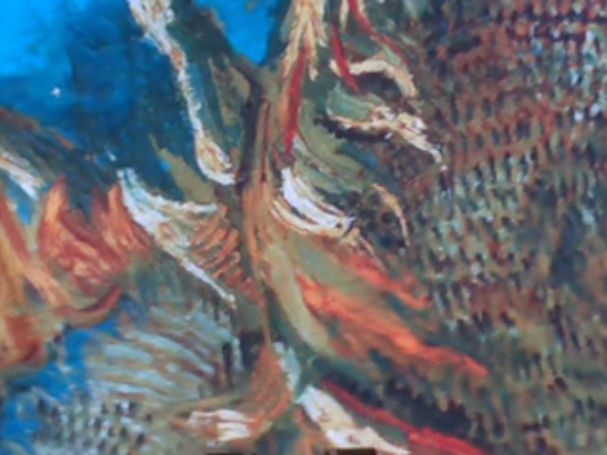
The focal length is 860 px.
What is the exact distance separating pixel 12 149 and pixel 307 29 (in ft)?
0.54

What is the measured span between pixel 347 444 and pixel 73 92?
0.23 meters

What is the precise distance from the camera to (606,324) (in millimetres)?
435

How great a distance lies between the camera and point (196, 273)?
0.44 meters

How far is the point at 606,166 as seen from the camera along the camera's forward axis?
435 mm

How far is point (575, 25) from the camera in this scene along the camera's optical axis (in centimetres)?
43.7

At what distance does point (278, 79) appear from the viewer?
0.44 m

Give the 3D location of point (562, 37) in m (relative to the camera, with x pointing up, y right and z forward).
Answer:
(0.096, 0.130, 0.437)

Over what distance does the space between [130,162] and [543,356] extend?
23.3cm

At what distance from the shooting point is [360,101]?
1.445ft

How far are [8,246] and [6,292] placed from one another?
0.02 meters

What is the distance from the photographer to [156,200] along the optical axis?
44.4 centimetres

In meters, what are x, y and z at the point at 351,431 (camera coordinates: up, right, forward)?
(-0.104, 0.024, 0.439)

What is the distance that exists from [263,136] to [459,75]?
0.10m

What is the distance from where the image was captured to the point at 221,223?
44.3 centimetres

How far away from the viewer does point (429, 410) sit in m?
0.44

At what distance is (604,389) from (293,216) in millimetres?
179

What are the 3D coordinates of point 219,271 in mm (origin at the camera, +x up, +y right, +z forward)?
(-23, -43, 442)
